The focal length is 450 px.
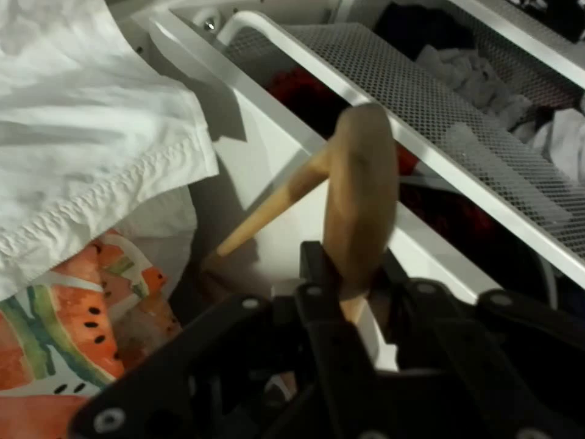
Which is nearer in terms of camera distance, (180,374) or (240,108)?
(180,374)

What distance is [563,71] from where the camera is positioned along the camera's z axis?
0.393 meters

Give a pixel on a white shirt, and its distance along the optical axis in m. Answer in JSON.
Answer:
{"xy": [23, 127], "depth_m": 0.228}

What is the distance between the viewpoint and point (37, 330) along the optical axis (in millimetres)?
219

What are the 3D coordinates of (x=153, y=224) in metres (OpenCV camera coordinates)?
(-0.102, 0.003, 0.323)

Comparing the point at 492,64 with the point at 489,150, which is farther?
the point at 492,64

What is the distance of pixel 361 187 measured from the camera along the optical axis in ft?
0.434

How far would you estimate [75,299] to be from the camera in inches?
9.05

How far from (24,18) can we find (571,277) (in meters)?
0.334

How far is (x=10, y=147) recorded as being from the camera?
0.220m

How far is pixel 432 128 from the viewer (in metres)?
0.354

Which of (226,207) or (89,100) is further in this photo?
(226,207)

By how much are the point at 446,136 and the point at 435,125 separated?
1.4cm

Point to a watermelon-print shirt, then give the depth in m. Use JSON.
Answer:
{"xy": [53, 341], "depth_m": 0.221}

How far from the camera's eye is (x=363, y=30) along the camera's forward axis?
1.436 ft

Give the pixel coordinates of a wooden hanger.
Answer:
[361, 176]

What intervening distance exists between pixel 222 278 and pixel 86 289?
0.211m

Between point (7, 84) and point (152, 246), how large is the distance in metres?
0.142

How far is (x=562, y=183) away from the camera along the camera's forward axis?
1.219ft

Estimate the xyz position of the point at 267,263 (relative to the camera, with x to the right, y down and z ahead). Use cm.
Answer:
(-2.0, 3.6, 36.3)
